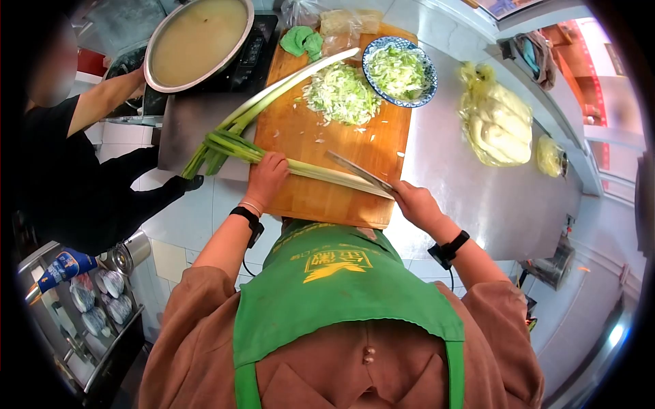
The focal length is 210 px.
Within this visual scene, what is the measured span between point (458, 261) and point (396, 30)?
0.709 m

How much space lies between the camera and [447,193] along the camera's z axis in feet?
2.186

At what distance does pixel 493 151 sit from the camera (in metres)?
0.599

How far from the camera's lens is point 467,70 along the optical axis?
1.760 ft

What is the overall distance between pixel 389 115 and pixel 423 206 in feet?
0.982

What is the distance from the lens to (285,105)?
0.519m

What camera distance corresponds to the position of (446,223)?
38.5cm

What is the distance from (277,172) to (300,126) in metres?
0.154

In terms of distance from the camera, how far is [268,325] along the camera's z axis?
16.2 centimetres

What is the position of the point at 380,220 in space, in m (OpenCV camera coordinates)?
(0.144, 0.047, 0.621)

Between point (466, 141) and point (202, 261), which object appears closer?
point (202, 261)

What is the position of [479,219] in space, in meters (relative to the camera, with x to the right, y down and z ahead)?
(0.615, 0.059, 0.719)

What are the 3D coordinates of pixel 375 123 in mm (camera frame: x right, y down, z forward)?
(124, -233, 556)

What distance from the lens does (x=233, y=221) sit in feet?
1.302

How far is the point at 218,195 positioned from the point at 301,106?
1.067 metres

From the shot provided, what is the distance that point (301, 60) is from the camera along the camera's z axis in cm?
48.4

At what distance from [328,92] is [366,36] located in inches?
10.06

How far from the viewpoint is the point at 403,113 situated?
1.807 ft

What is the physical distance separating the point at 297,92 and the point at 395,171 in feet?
1.182
